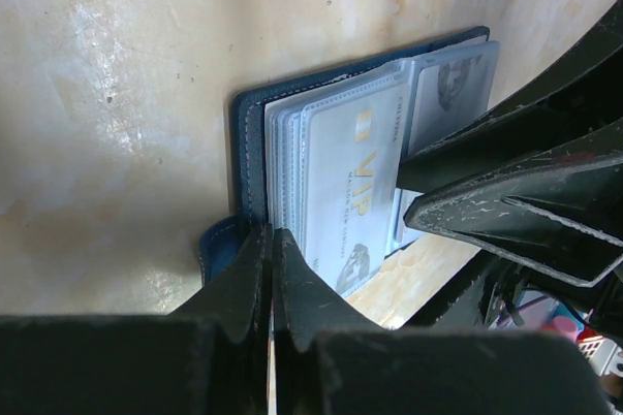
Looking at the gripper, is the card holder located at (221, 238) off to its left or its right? Left.
